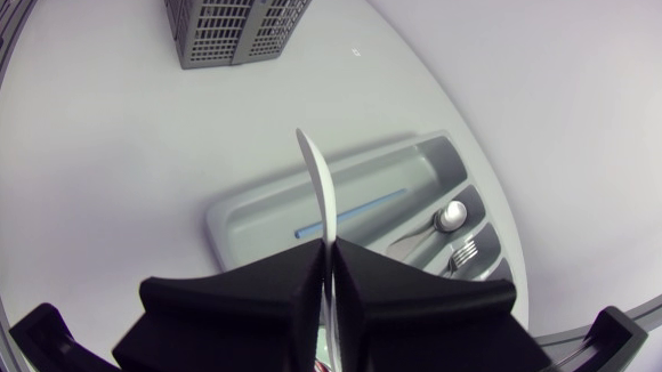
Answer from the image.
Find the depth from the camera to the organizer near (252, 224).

0.23 m.

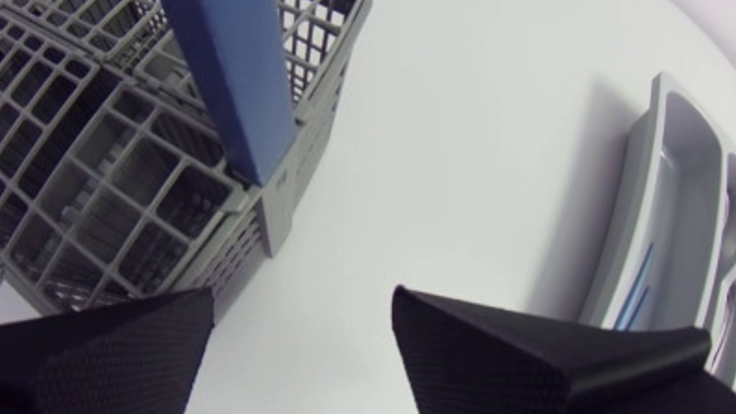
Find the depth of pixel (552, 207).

0.27 m.

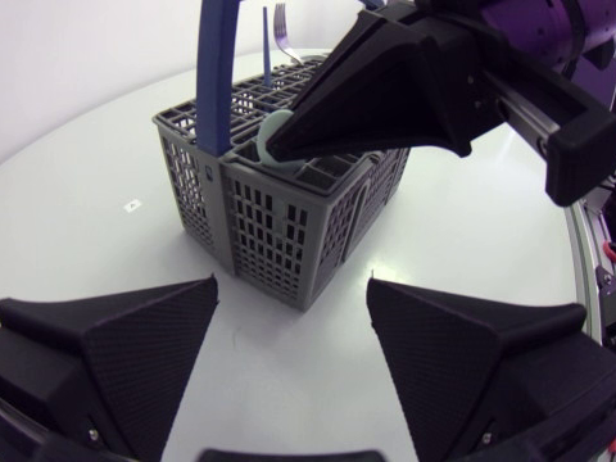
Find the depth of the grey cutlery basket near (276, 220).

0.16 m.

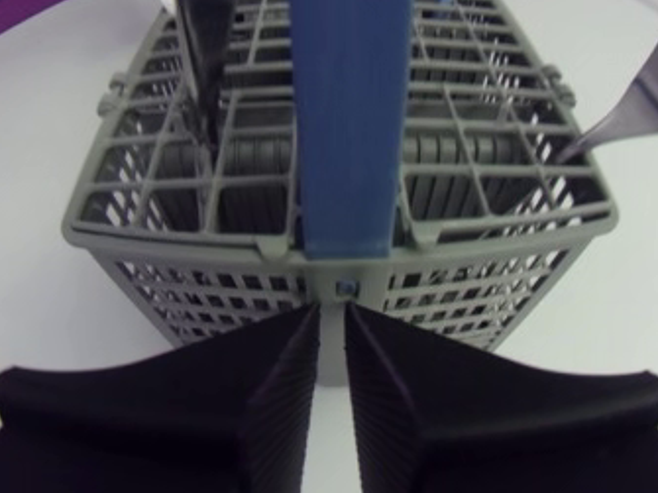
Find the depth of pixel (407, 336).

0.08 m.

